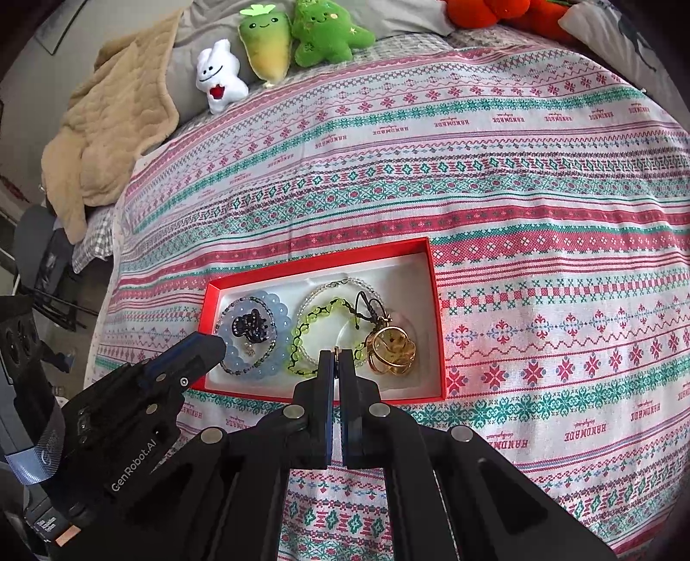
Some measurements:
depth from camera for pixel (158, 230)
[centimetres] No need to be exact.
36 centimetres
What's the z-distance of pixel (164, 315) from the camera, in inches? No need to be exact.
11 inches
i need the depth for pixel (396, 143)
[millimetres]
252 millimetres
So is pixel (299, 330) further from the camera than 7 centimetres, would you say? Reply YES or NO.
YES
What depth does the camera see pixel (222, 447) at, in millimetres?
62 millimetres
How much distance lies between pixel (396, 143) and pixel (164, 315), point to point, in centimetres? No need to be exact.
34 centimetres
